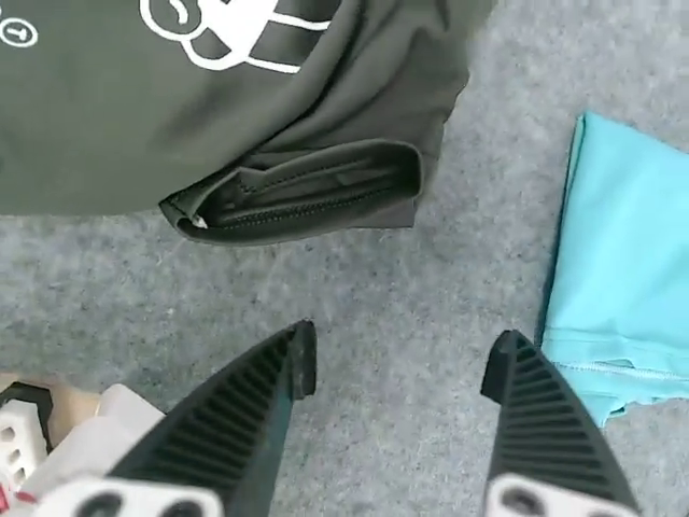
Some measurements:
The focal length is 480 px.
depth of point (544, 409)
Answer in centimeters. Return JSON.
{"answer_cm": 9.6}
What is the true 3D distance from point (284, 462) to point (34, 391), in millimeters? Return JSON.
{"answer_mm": 115}
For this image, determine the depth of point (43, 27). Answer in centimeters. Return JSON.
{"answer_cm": 18.9}
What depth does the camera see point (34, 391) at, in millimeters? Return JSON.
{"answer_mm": 198}
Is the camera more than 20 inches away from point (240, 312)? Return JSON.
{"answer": false}
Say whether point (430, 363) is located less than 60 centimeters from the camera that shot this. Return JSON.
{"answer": true}
